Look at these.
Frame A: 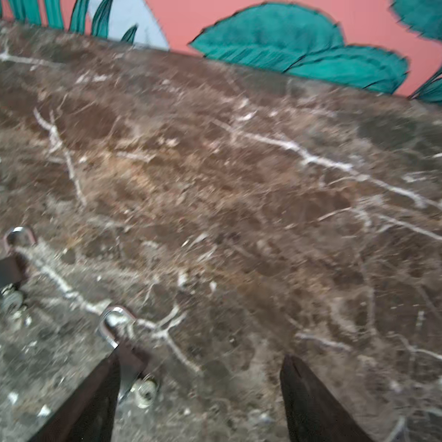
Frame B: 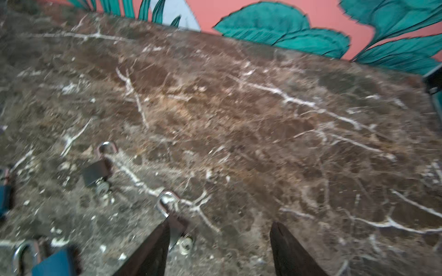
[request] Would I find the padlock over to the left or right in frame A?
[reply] left
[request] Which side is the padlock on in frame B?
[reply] left
